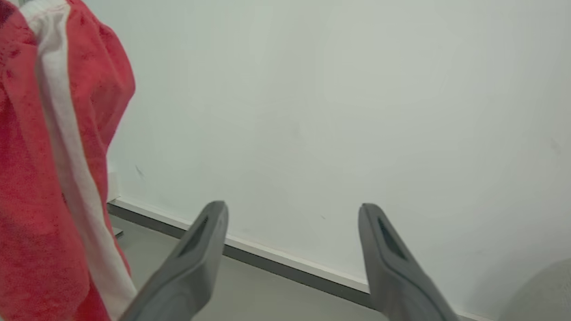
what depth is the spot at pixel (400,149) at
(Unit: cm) 59.5 cm
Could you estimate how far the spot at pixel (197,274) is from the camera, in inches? 3.2 in
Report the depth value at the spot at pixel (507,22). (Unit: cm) 47.3 cm
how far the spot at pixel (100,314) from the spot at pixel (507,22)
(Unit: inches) 23.4 in
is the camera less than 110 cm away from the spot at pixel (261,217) yes
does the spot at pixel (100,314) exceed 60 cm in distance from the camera no
